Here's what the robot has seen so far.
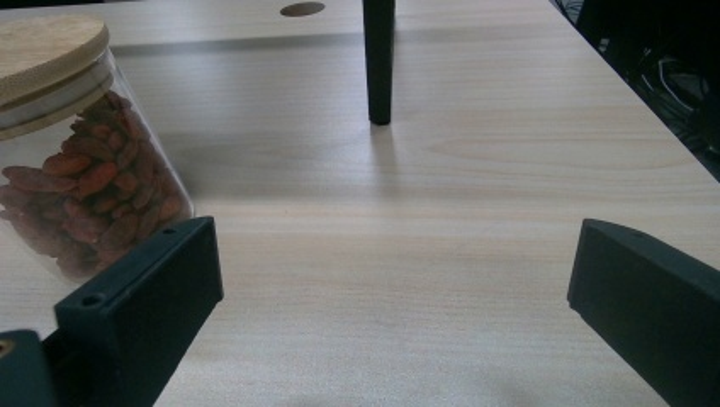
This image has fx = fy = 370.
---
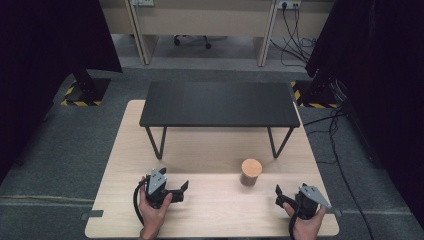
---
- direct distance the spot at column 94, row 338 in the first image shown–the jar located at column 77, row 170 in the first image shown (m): 0.150
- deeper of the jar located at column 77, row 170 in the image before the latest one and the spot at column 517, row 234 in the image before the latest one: spot at column 517, row 234 in the image before the latest one
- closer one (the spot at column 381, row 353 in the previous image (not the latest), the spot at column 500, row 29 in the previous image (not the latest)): spot at column 381, row 353 in the previous image (not the latest)
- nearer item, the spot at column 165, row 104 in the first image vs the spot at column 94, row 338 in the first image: spot at column 94, row 338 in the first image
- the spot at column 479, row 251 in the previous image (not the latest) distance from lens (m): 0.210
